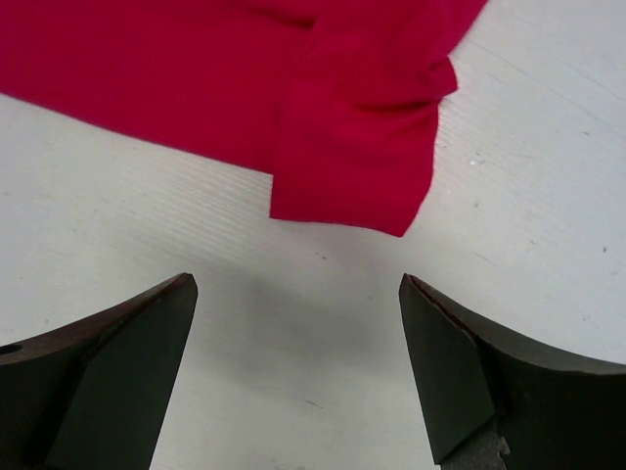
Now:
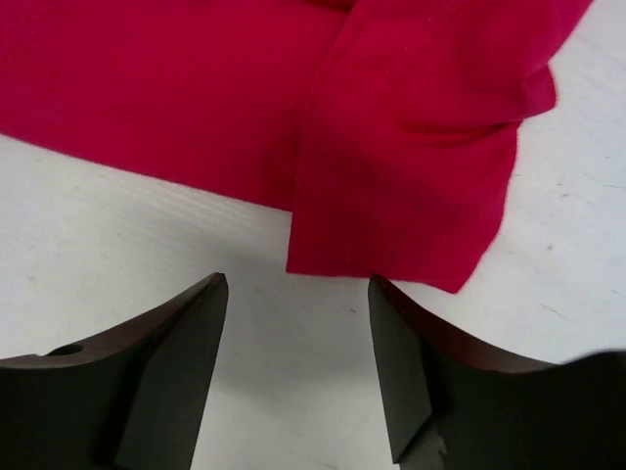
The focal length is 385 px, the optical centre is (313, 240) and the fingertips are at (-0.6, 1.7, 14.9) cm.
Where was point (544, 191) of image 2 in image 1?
[466, 159]
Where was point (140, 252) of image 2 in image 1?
[159, 208]
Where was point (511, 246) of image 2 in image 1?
[444, 203]
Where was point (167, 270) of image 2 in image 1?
[179, 224]
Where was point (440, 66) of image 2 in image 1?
[374, 62]
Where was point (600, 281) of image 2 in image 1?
[520, 233]
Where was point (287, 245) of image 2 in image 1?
[270, 200]
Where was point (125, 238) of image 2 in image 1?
[149, 197]
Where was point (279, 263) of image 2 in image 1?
[264, 214]
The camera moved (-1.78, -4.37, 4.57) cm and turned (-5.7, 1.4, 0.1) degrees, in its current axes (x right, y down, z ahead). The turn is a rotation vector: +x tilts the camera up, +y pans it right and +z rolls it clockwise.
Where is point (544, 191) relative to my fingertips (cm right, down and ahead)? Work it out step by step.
Same point in image 1: (466, 159)
Lens distortion: small
Corrected for the turn = (466, 159) rotated by (5.7, -1.4, -0.1) degrees = (459, 119)
Shift in x = 459 - 544 = -85 px
Pixels from centre = 459 - 313 = 146 px
Depth = (focal length * move right - pixels from centre * move ahead) / shift = (385 * (-1.78) - 146 * 4.57) / (-85) = (-685.3 - 667.22) / (-85) = -1352.52 / (-85) = 15.9 cm
Right of the camera ~ 9.7 cm
Down from the camera ~ -2.1 cm
From the fingertips = (right, down, depth) - fingertips = (9.7, -2.1, 15.9) - (-0.6, 1.7, 14.9) = (10.3, -3.8, 1.0) cm
Between the fingers? no
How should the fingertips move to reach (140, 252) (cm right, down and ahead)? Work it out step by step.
Same point in image 1: (159, 208)
Lens distortion: small
Corrected for the turn = (159, 208) rotated by (5.7, -1.4, -0.1) degrees = (146, 169)
Shift in y = 169 - 252 = -83 px
Pixels from centre = 169 - 240 = -71 px
Depth = (focal length * move down - pixels from centre * move ahead) / shift = (385 * (-4.37) - (-71) * 4.57) / (-83) = (-1682.45 - (-324.47)) / (-83) = -1357.98 / (-83) = 16.4 cm
Right of the camera = (x - centre x) * depth / focal length = (140 - 313) * 16.4 / 385 = -7.4 cm
Down from the camera = (y - centre y) * depth / focal length = (252 - 240) * 16.4 / 385 = 0.5 cm
From the fingertips = (right, down, depth) - fingertips = (-7.4, 0.5, 16.4) - (-0.6, 1.7, 14.9) = (-6.8, -1.2, 1.5) cm
Between the fingers? no
